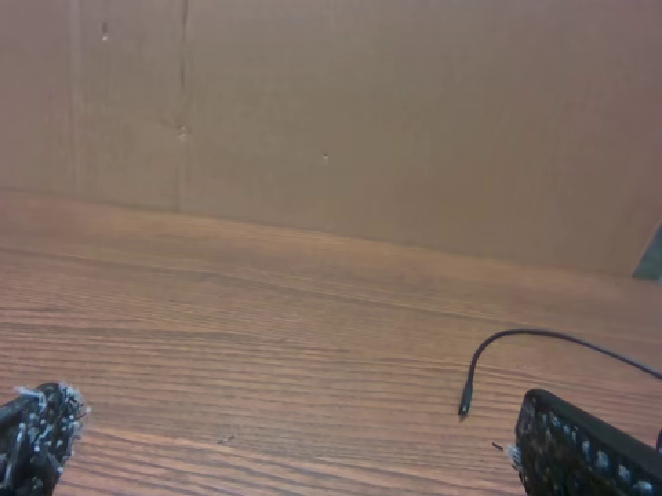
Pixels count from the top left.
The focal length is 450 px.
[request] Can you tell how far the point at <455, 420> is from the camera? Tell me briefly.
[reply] Depth: 35.3cm.
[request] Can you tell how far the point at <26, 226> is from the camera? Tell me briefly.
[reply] Depth: 51.7cm.
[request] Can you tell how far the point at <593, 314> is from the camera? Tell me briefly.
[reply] Depth: 55.1cm.
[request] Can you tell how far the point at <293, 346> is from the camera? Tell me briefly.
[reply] Depth: 40.2cm.
